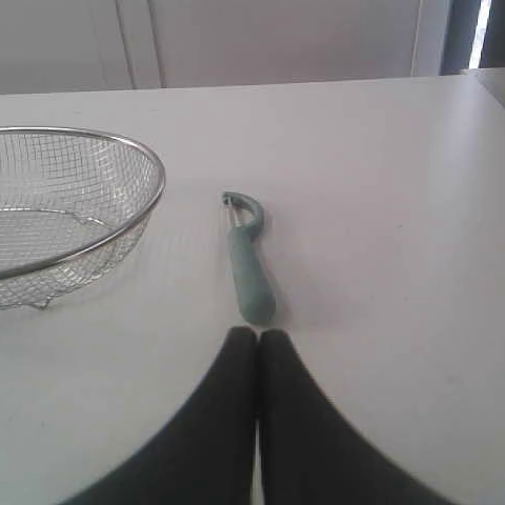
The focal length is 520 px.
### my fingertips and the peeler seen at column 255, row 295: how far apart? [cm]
The gap from the gripper tips to the peeler seen at column 255, row 295 is around 22.1 cm.

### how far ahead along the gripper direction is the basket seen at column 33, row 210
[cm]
Ignoring sideways offset, the basket seen at column 33, row 210 is ahead of the fingertips along the gripper's axis by 35.7 cm.

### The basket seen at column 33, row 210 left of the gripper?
Yes

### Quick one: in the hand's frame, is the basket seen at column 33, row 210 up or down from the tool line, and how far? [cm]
The gripper's vertical error to the basket seen at column 33, row 210, expressed in its own frame, is 7.8 cm down.

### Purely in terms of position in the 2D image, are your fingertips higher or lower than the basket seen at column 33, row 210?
The fingertips are lower in the 2D image.

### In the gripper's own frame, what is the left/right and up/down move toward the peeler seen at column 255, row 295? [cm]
In the end effector's frame, pointing the fingers straight at the peeler seen at column 255, row 295 calls for a shift of 0.1 cm left and 8.6 cm down.

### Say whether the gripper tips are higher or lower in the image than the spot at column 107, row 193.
The gripper tips are lower in the image.

